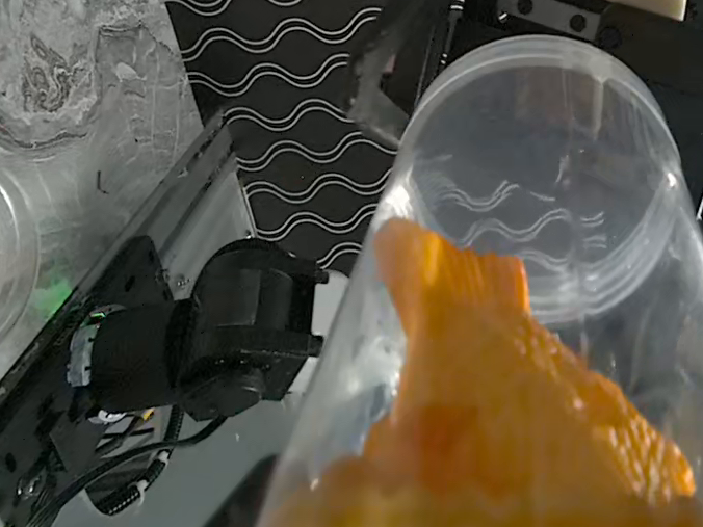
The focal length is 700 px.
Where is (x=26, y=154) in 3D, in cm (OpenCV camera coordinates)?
(-19.8, -7.1, 50.6)

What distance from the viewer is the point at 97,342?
0.531 meters

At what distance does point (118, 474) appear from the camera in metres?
0.544

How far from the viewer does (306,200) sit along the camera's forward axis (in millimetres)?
817

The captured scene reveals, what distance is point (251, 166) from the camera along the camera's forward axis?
805 mm

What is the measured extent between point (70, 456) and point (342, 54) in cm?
39.4

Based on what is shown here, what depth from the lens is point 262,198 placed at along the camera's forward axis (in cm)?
82.4

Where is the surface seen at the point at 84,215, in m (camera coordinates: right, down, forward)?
(-0.179, -0.039, 0.561)

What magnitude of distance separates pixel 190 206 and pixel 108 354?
20.4cm

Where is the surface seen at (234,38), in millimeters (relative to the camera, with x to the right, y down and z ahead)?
(-115, -215, 731)

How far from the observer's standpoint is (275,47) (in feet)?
2.387

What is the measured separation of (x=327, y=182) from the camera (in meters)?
0.802

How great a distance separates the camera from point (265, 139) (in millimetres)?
785

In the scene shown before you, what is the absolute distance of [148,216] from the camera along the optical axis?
2.078 ft

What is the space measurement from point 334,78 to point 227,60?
4.23 inches
